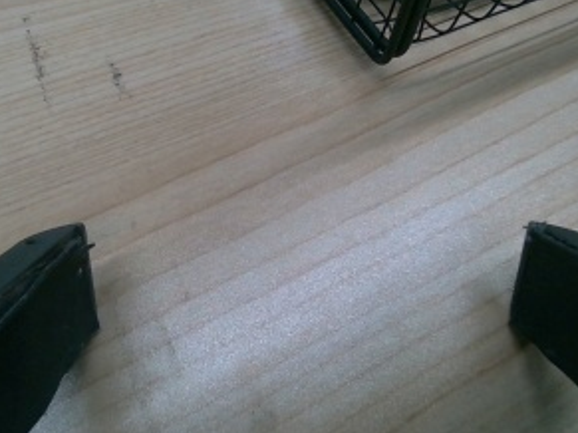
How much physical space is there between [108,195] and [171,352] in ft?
0.14

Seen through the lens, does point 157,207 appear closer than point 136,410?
No

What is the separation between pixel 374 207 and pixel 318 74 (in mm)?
47

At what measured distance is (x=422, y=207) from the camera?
0.371 feet

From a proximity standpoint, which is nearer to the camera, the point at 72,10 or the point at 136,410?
the point at 136,410

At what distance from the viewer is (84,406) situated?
8.8cm

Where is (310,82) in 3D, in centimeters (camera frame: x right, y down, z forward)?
(0.6, -4.0, 13.0)

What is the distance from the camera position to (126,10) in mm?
139

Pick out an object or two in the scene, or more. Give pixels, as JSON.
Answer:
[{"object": "basket", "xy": [390, 14]}]

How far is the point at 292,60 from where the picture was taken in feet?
0.44

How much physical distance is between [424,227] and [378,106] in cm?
3.9

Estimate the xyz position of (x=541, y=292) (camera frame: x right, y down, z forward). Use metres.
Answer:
(0.046, 0.014, 0.083)

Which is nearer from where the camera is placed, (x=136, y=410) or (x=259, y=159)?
(x=136, y=410)

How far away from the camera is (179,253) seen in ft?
0.34

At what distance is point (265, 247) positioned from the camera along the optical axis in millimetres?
106

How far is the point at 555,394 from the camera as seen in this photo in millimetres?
95

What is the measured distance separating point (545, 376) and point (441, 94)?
79 mm

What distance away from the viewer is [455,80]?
0.13m
